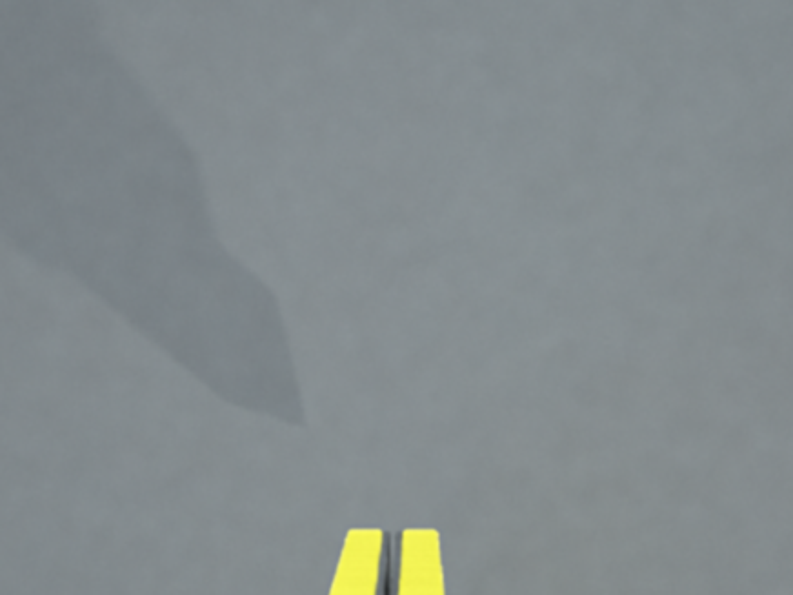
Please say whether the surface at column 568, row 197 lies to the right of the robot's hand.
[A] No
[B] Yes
B
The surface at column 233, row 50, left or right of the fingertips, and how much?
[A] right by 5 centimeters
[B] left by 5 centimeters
B
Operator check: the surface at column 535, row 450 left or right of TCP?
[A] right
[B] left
A
